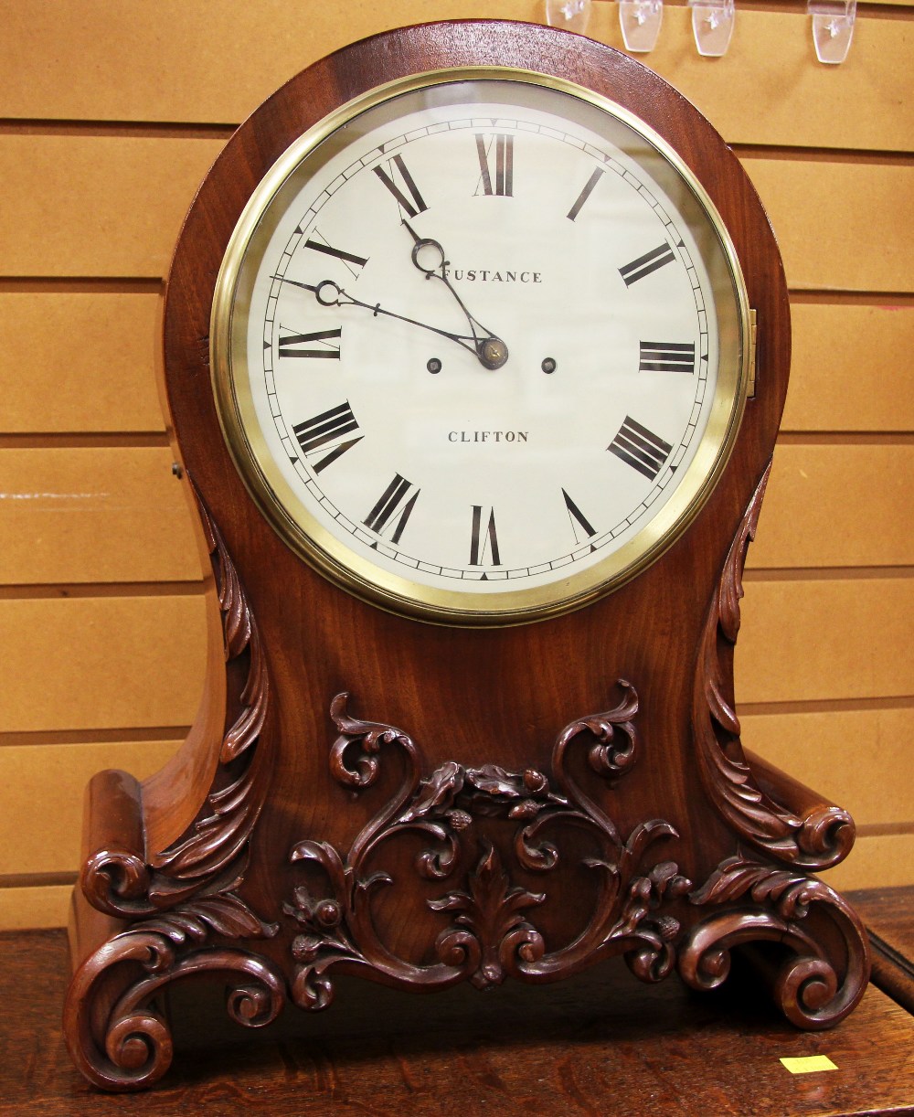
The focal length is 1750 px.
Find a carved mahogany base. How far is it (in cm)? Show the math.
Position in the image: (451, 868)
Endpoints: (76, 896), (847, 835)
Size in the image = √((847 − 76)² + (896 − 835)²) = 773 px
Real size ≈ 36.4 cm
Depth = focal length × real size ÷ size in the image = 1750 × 36.4 ÷ 773 = 82.4 cm
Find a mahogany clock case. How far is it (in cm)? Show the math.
Position in the image: (450, 725)
Endpoints: (410, 983), (567, 37)
Size in the image = √((567 − 410)² + (983 − 37)²) = 959 px
Real size ≈ 45.1 cm
Depth = focal length × real size ÷ size in the image = 1750 × 45.1 ÷ 959 = 82.3 cm
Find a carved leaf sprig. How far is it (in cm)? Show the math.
Position in the image: (726, 736)
Endpoints: (762, 474), (782, 860)
Size in the image = √((782 − 762)² + (860 − 474)²) = 387 px
Real size ≈ 18.6 cm
Depth = focal length × real size ÷ size in the image = 1750 × 18.6 ÷ 387 = 84.1 cm
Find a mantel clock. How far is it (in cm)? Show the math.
Position in the image: (466, 561)
Endpoints: (427, 991), (521, 29)
Size in the image = √((521 − 427)² + (991 − 29)²) = 967 px
Real size ≈ 45.2 cm
Depth = focal length × real size ÷ size in the image = 1750 × 45.2 ÷ 967 = 81.8 cm
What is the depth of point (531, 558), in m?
0.826
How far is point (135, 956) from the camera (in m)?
0.783
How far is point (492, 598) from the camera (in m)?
0.819
